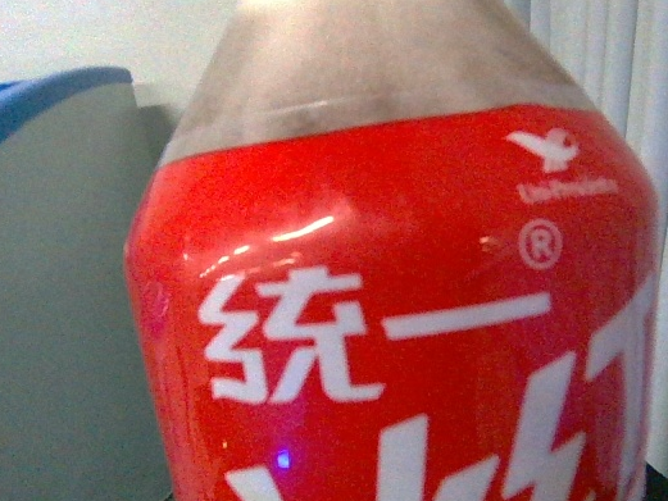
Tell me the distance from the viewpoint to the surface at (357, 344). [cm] 5.7 cm
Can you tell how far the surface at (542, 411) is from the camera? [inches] 2.4 in
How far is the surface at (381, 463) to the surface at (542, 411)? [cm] 2.1 cm
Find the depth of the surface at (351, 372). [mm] 57 mm
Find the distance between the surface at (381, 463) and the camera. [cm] 5.8 cm
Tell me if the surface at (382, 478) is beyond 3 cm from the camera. yes
